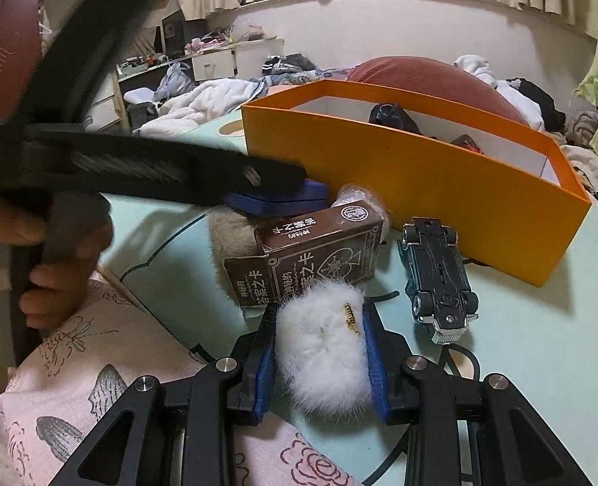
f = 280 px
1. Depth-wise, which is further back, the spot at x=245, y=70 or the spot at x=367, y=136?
The spot at x=245, y=70 is more distant.
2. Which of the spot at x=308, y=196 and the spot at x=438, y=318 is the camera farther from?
The spot at x=308, y=196 is the more distant one.
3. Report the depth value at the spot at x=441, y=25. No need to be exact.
Somewhere near 894 mm.
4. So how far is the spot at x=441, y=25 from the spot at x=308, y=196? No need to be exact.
About 1443 mm.
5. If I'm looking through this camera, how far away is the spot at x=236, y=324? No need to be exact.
133 mm, roughly.
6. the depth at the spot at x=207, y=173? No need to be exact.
Depth: 92 mm.
